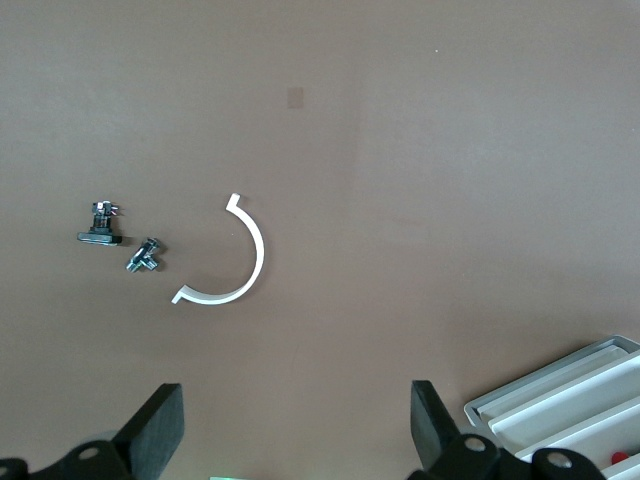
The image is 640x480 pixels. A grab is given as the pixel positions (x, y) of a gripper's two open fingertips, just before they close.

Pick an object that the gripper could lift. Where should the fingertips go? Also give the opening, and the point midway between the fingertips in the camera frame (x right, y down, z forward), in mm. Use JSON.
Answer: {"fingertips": [[78, 229], [126, 235]], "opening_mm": 73, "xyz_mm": [-336, -18, 587]}

